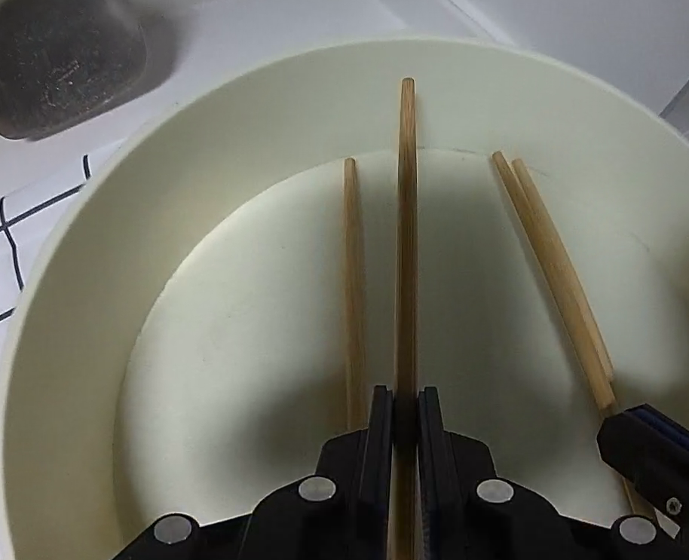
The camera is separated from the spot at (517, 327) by 16.9 centimeters.
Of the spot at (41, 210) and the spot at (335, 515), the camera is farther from the spot at (41, 210).
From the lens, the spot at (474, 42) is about 15.6 centimeters away.
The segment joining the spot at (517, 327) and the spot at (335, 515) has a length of 11.8 centimeters.
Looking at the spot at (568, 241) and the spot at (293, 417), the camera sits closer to the spot at (293, 417).
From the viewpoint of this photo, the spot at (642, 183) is 17.8 centimeters away.
